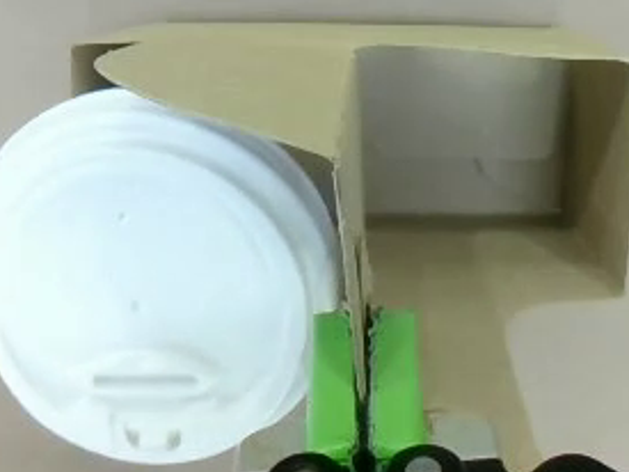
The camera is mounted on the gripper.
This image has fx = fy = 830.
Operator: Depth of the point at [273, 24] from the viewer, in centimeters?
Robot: 33.7 cm
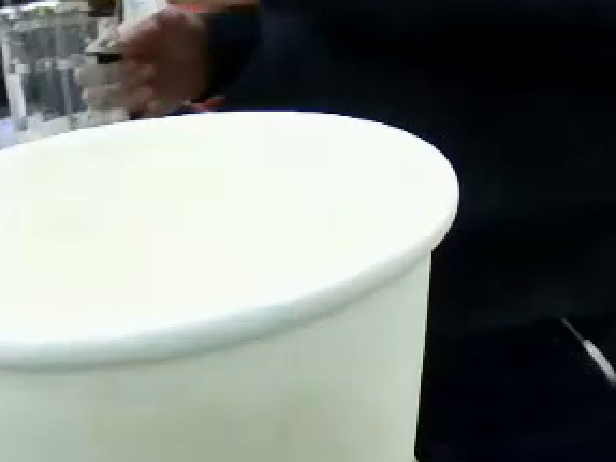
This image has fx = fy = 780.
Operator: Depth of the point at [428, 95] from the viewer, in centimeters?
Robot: 47.3 cm
